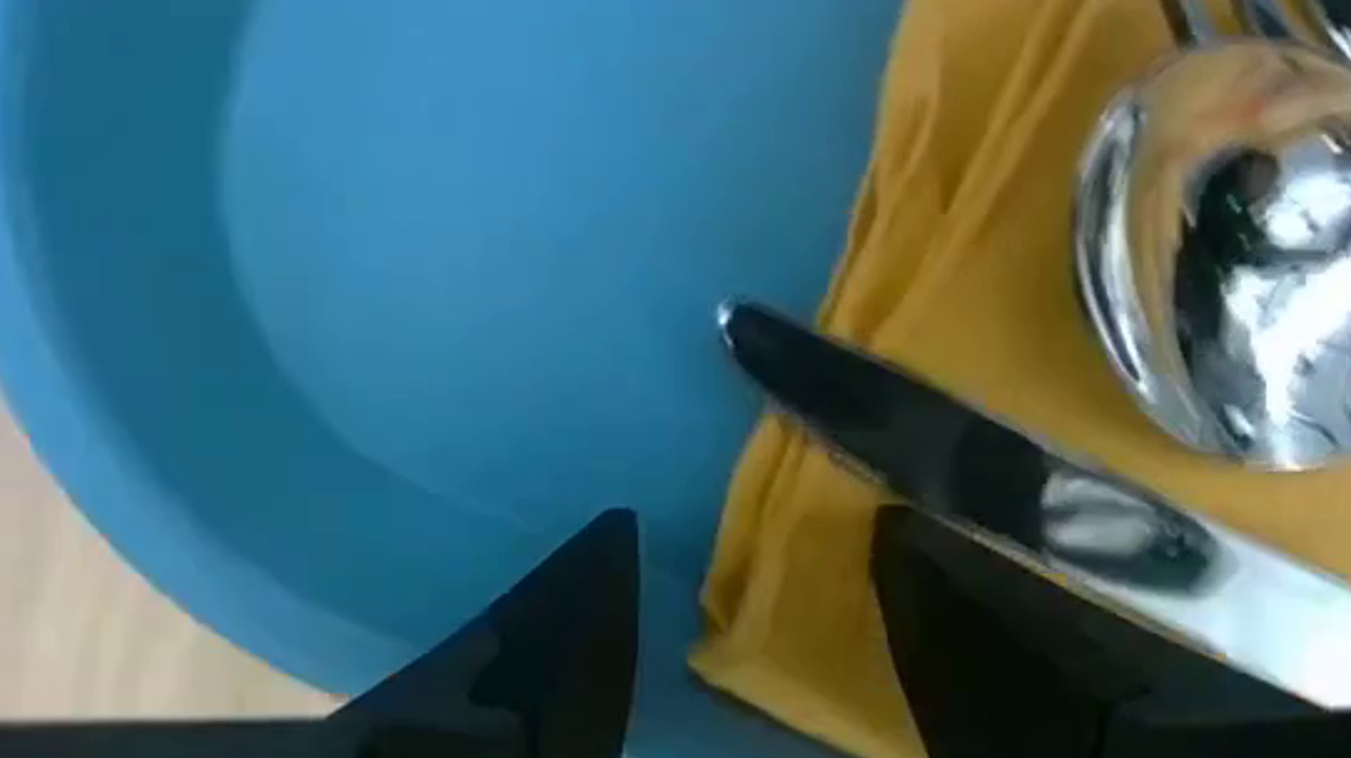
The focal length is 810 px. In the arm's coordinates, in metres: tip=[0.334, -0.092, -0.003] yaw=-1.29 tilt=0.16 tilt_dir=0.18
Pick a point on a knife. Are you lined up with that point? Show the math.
Knife: at (1257, 609)
Where the gripper would land: (749, 533)
Error right in the picture ≈ 0.064 m
Error up in the picture ≈ -0.007 m
Picture right, in the arm's axes = (cos(yaw), sin(yaw)) = (cos(-1.29), sin(-1.29)) = (0.277, -0.961)
Picture up, in the arm's axes = (-sin(yaw), cos(yaw)) = (0.961, 0.277)
Move = error right · picture right + error up · picture up = 0.064 · (0.277, -0.961) + (-0.007) · (0.961, 0.277) = (0.011, -0.063) m
New position = tip + move = (0.334, -0.092) + (0.011, -0.063) = (0.345, -0.155) m
Distance to move = √(0.011² + (-0.063)²) = 0.064 m
Lined up (within 0.02 m)? 0.064 ≥ 0.02, so no
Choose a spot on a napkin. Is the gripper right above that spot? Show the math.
Napkin: at (1030, 33)
Where the gripper would land: (749, 533)
Error right in the picture ≈ 0.036 m
Error up in the picture ≈ 0.066 m
Picture right, in the arm's axes = (cos(yaw), sin(yaw)) = (cos(-1.29), sin(-1.29)) = (0.277, -0.961)
Picture up, in the arm's axes = (-sin(yaw), cos(yaw)) = (0.961, 0.277)
Move = error right · picture right + error up · picture up = 0.036 · (0.277, -0.961) + 0.066 · (0.961, 0.277) = (0.073, -0.016) m
New position = tip + move = (0.334, -0.092) + (0.073, -0.016) = (0.407, -0.108) m
Distance to move = √(0.073² + (-0.016)²) = 0.075 m
Lined up (within 0.02 m)? 0.075 ≥ 0.02, so no
